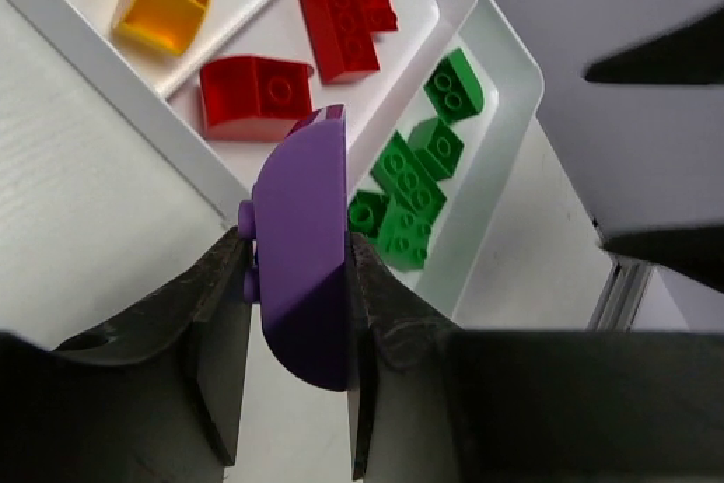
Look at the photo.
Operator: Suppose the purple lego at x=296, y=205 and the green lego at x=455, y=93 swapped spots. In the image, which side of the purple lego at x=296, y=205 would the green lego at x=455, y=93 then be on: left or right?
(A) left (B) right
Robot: A
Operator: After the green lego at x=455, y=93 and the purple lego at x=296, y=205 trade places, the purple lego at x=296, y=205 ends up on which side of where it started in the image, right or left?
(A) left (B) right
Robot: B
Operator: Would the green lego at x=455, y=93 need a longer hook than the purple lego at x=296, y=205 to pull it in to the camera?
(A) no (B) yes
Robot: B
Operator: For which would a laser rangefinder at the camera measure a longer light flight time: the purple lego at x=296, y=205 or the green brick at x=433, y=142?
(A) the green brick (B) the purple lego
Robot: A
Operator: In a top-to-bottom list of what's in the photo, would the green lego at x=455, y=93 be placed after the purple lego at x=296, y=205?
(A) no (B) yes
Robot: A
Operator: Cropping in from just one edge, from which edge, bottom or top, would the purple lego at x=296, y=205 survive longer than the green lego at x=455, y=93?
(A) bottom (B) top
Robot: B
